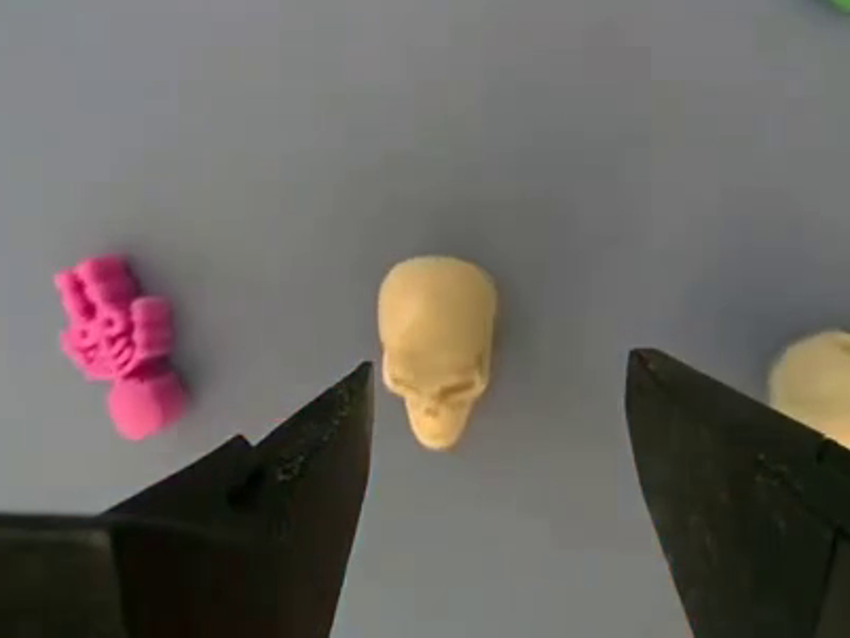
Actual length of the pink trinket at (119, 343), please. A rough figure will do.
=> 35 mm
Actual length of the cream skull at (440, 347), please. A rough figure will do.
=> 34 mm
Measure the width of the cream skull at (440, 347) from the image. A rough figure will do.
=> 19 mm
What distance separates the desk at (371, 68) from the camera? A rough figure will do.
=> 120 mm
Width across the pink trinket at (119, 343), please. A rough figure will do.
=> 19 mm
